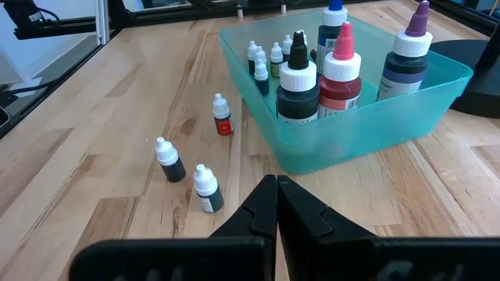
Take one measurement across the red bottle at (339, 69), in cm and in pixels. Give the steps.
True span: about 2.6 cm
Endpoints: (323, 69), (358, 69)
Apparent span = 358 - 323 = 35 px
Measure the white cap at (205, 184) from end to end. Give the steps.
True span: about 2.2 cm
Endpoints: (205, 167), (205, 195)
Apparent span = 195 - 167 = 28 px
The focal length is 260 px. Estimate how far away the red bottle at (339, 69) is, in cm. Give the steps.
Depth = focal length * true span / apparent span = 260 * 2.6 / 35 = 19.3 cm
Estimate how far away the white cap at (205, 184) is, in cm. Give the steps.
Depth = focal length * true span / apparent span = 260 * 2.2 / 28 = 20.4 cm
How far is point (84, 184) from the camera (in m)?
0.256
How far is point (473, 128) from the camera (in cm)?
26.1
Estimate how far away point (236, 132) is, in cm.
29.4
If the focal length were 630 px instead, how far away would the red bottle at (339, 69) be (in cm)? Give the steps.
Depth = focal length * true span / apparent span = 630 * 2.6 / 35 = 46.8 cm
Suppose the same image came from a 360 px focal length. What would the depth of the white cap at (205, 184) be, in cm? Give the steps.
Depth = focal length * true span / apparent span = 360 * 2.2 / 28 = 28.3 cm
